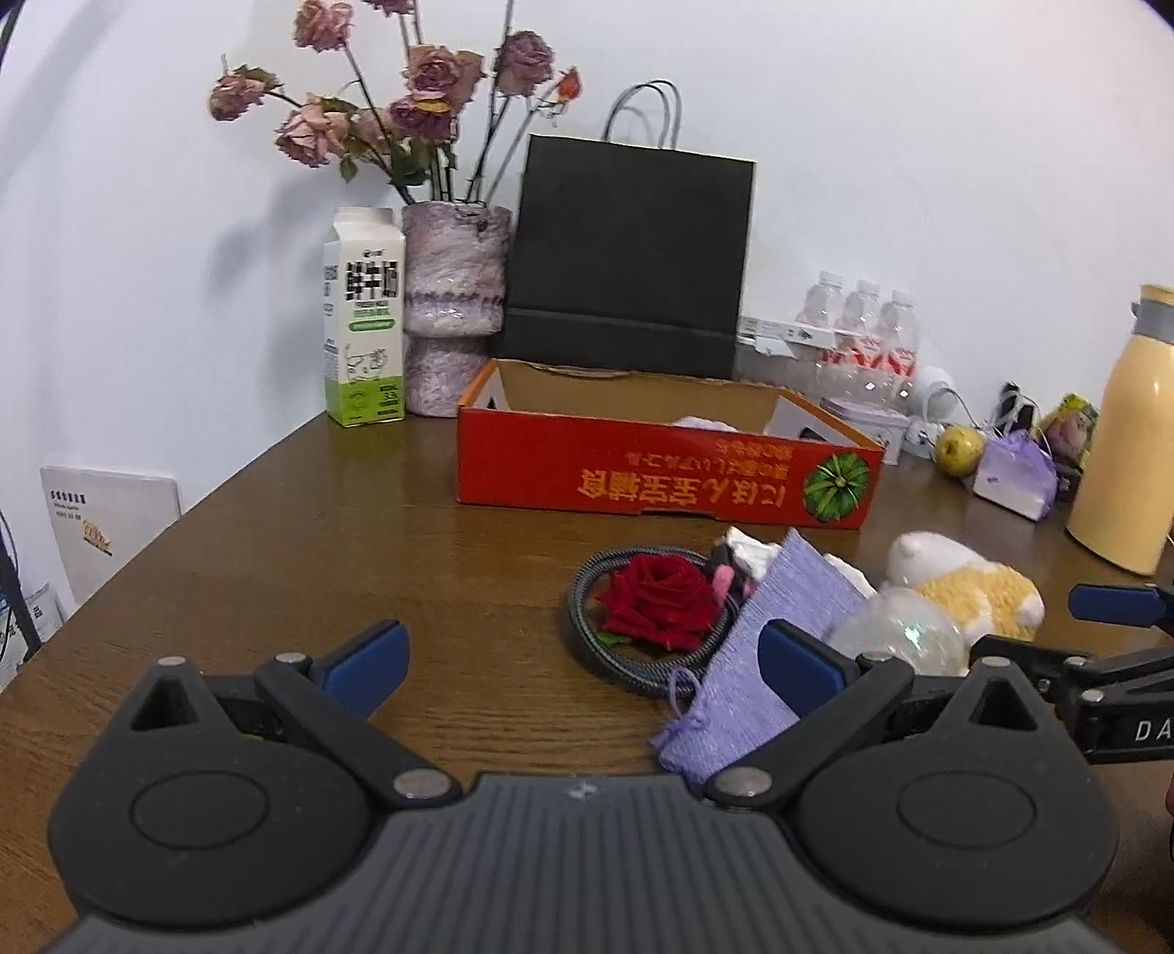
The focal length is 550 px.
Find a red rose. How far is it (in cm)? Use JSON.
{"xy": [658, 601], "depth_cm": 24.6}
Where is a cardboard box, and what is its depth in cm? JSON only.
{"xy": [544, 439], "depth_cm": 36.9}
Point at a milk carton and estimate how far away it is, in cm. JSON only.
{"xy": [365, 243], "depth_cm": 48.1}
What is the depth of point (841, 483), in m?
0.393
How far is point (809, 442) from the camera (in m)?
0.379
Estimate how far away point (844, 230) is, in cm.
63.5
